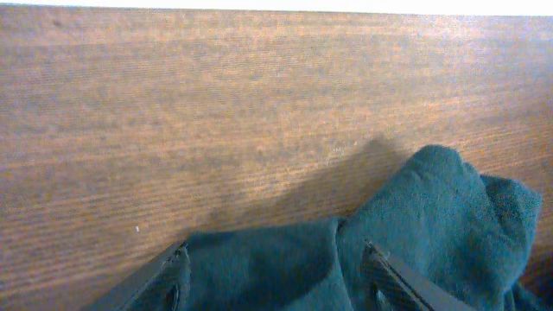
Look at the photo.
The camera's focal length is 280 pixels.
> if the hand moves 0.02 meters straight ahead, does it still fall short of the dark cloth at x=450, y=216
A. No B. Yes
B
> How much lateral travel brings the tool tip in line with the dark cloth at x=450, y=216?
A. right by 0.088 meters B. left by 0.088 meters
A
